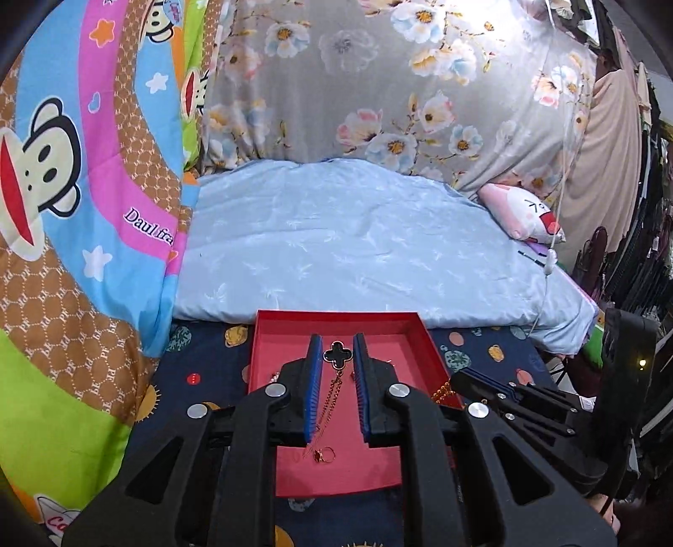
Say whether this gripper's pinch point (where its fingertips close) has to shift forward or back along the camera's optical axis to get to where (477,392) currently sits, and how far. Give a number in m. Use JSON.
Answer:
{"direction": "forward", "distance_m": 0.023}

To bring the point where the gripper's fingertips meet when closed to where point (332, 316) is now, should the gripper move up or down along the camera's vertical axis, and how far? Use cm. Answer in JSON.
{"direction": "down", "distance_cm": 2.6}

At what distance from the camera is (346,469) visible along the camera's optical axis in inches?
8.74

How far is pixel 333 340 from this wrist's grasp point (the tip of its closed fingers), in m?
0.251

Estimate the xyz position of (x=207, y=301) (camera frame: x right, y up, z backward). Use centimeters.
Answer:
(-19.1, -4.2, -34.9)

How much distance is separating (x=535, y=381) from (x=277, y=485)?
1.483 ft

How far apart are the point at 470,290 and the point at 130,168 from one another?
29.66 inches

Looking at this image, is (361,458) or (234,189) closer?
(361,458)

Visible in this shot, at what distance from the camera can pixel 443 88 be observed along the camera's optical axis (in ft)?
2.525

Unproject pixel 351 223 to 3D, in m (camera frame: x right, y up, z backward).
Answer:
(0.038, 0.128, -0.652)

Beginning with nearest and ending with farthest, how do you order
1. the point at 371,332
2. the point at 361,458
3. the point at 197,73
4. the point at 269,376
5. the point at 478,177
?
the point at 361,458 → the point at 269,376 → the point at 371,332 → the point at 197,73 → the point at 478,177

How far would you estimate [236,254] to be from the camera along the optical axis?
45.0cm

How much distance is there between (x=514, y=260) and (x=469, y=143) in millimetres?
590

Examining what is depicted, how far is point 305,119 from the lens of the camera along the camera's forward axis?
878 mm

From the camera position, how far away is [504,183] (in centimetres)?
99.3

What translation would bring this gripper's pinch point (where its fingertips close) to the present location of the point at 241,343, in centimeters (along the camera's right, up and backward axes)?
(-13.7, -6.6, -21.6)

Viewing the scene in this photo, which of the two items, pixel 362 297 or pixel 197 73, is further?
pixel 197 73

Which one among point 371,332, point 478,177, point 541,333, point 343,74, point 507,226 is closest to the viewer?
point 371,332

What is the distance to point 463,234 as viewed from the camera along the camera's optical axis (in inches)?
29.84

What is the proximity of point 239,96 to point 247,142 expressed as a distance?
20.5cm

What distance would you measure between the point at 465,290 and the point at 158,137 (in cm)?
76.5

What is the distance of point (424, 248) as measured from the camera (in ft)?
2.006

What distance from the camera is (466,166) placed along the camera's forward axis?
101.5 centimetres

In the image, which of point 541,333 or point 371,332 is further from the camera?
point 541,333

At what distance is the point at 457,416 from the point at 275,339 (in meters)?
0.321

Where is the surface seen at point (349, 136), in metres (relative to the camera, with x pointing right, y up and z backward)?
(0.052, 0.553, -0.947)

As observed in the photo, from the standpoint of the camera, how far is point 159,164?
0.440 m
